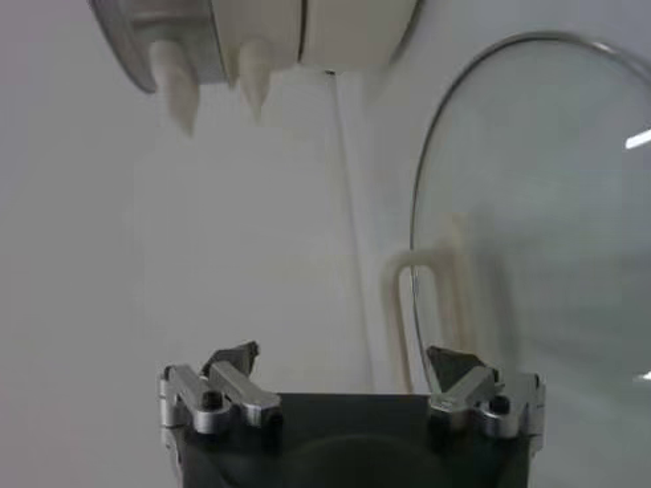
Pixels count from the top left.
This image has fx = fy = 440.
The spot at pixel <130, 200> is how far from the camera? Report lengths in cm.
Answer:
about 60.5 centimetres
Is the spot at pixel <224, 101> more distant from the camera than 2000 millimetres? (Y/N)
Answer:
N
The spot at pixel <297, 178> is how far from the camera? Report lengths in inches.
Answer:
about 24.7 inches
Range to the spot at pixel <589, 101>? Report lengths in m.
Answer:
about 0.182 metres
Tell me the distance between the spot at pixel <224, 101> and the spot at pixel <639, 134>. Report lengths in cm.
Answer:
about 56.3 centimetres
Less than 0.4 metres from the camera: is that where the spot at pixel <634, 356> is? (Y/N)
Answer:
Y
